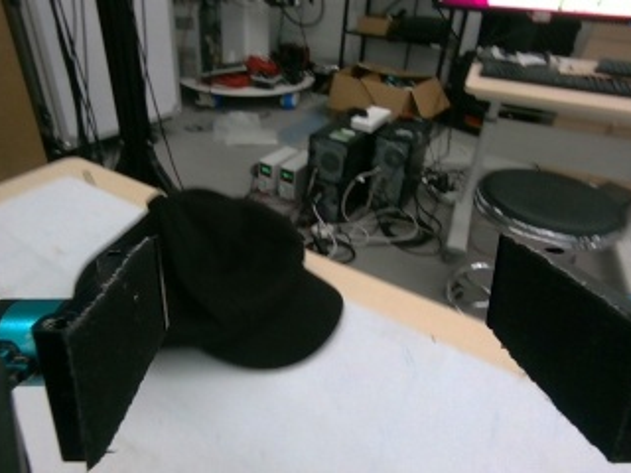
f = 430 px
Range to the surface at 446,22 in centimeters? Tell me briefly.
Estimated at 270.8 cm.
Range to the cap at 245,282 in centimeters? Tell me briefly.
Estimated at 37.9 cm.
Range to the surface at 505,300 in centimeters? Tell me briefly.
Estimated at 9.9 cm.
